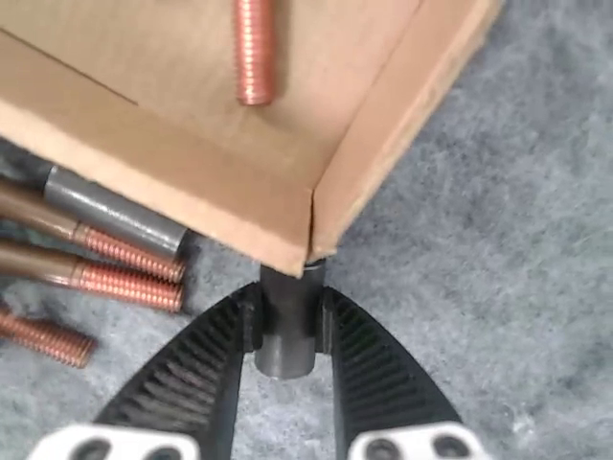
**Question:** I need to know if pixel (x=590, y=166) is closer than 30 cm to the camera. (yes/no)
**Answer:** yes

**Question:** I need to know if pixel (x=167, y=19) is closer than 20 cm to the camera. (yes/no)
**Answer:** yes

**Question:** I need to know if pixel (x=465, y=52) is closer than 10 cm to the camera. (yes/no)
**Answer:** yes

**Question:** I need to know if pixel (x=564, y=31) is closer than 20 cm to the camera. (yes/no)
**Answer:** yes

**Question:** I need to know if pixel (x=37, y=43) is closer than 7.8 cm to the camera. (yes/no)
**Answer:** no

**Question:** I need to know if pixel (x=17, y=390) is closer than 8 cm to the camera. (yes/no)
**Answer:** no

